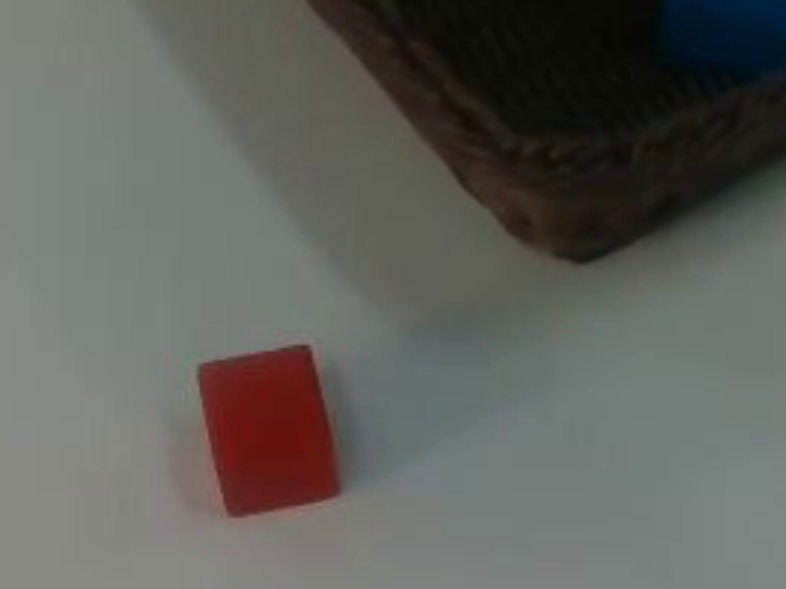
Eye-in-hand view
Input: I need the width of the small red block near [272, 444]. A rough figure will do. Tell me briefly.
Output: The estimated width of the small red block near [272, 444] is 3 centimetres.
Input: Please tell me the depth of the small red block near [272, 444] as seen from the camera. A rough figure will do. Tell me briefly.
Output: From the lens, the small red block near [272, 444] is about 43 centimetres away.
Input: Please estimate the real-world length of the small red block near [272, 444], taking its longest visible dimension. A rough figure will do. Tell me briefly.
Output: Measured along its longest side, the small red block near [272, 444] is about 4 centimetres.
